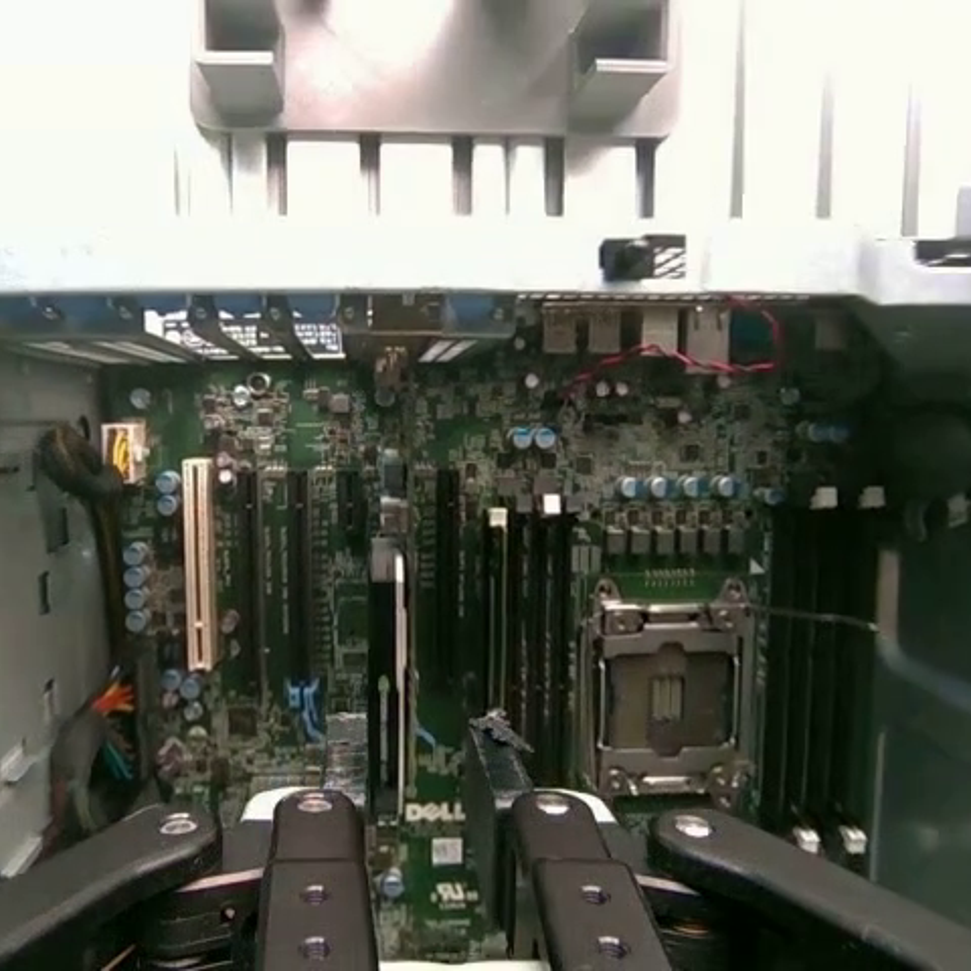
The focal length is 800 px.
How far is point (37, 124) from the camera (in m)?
0.33
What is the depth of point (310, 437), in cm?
33.0
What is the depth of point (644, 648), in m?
0.34
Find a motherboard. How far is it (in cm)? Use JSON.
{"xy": [387, 547], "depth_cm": 27.1}
